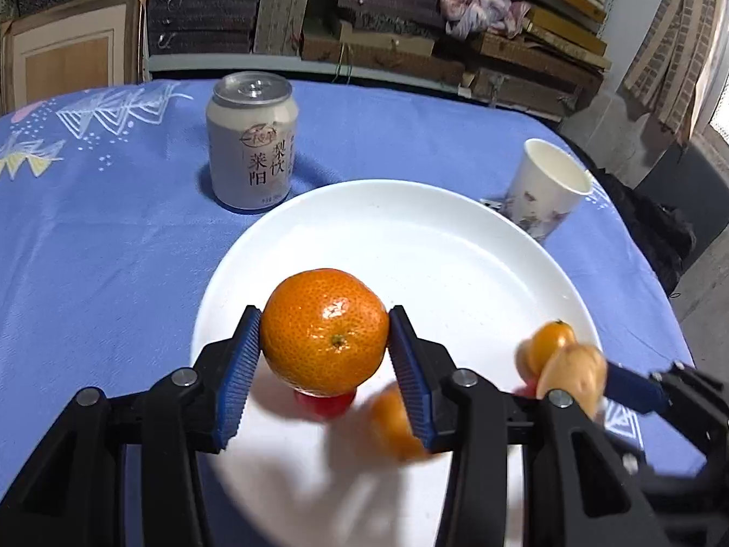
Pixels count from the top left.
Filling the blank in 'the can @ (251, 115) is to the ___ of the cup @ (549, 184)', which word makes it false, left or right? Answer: Right.
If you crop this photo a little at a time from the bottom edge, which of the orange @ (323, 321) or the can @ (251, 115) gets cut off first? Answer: The orange.
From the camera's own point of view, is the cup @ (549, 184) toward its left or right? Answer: Right.
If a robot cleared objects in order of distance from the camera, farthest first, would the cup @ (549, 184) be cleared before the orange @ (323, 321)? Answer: Yes.
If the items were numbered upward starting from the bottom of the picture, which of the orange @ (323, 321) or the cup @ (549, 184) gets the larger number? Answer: The cup.
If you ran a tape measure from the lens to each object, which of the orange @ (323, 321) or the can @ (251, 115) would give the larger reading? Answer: The can.
